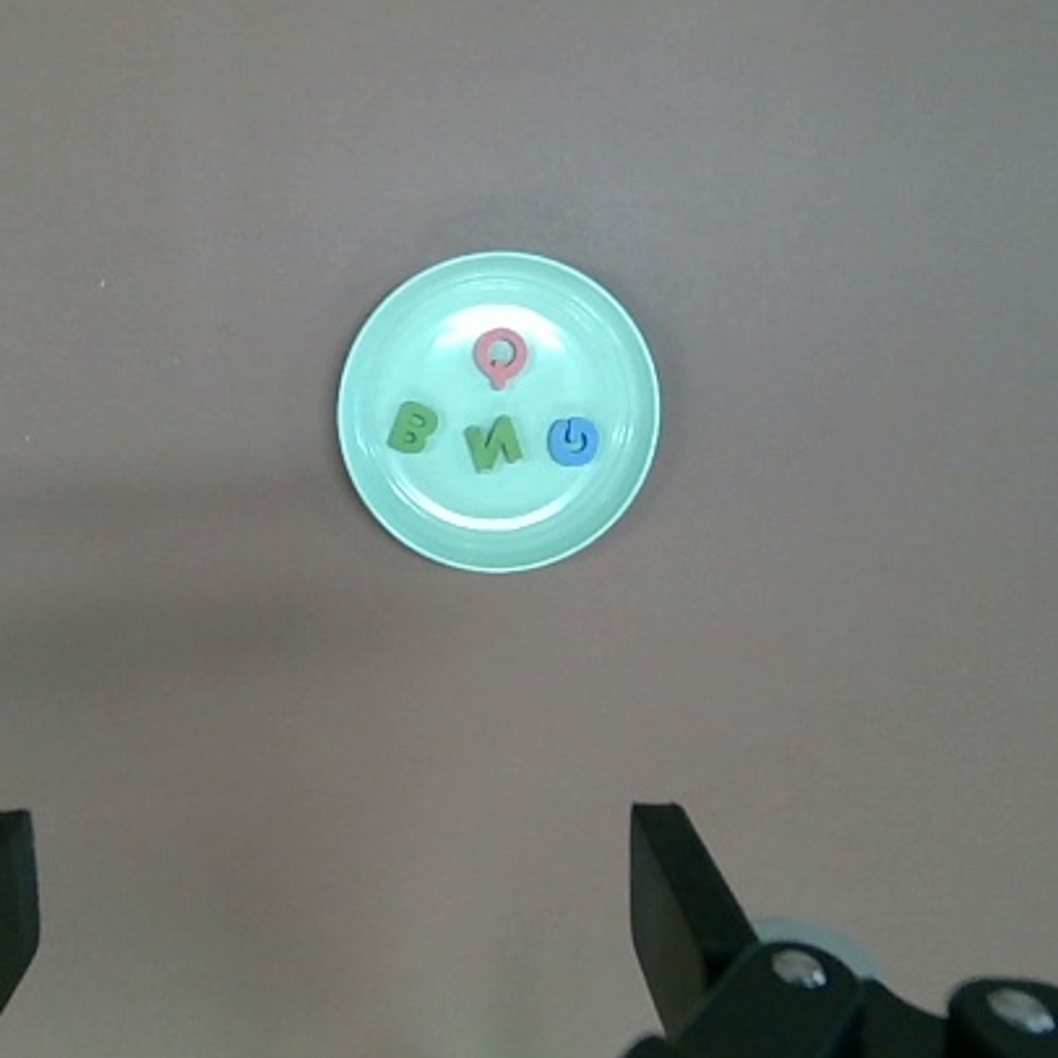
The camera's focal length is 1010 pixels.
the light green plate at (501,389) width, estimated - 0.197m
